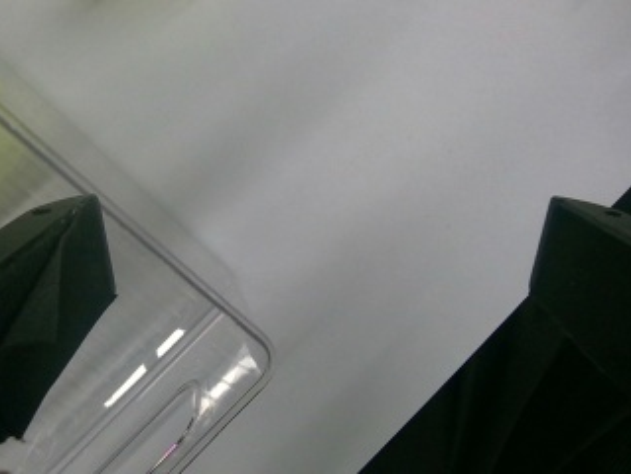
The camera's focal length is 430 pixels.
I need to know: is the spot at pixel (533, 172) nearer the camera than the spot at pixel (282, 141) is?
No.
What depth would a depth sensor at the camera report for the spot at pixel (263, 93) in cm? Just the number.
18.2
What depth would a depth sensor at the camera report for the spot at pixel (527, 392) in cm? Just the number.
30.1
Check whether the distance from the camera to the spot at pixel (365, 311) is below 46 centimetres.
Yes.
